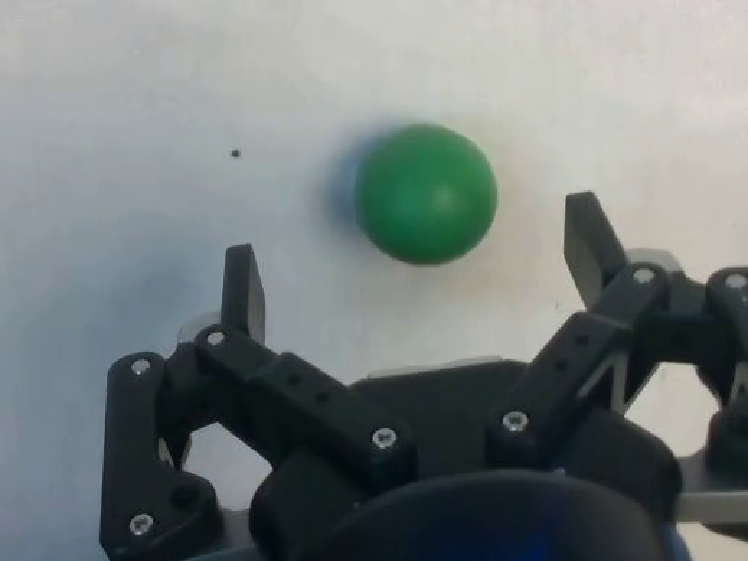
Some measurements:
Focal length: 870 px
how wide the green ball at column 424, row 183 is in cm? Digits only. 4.3
